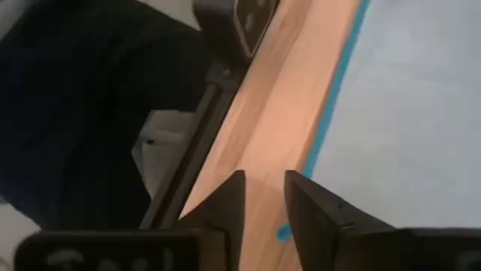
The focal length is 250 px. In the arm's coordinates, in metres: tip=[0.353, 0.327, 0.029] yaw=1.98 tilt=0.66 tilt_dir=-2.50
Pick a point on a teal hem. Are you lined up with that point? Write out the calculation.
Teal hem: pixel (331, 106)
Going straight down, the gripper lands at: (270, 186)
Offset right in the image ≈ 0.040 m
Offset up in the image ≈ 0.049 m
Image right, in the arm's axes = (cos(yaw), sin(yaw)) = (cos(1.98), sin(1.98)) = (-0.398, 0.917)
Image up, in the arm's axes = (-sin(yaw), cos(yaw)) = (-0.917, -0.398)
Move = offset right × image right + offset up × image up = 0.040 × (-0.398, 0.917) + 0.049 × (-0.917, -0.398) = (-0.061, 0.017) m
Target = tip + move = (0.353, 0.327) + (-0.061, 0.017) = (0.292, 0.344) m
Distance to move = √((-0.061)² + 0.017²) = 0.063 m
Lined up (within 0.02 m)? 0.063 ≥ 0.02, so no
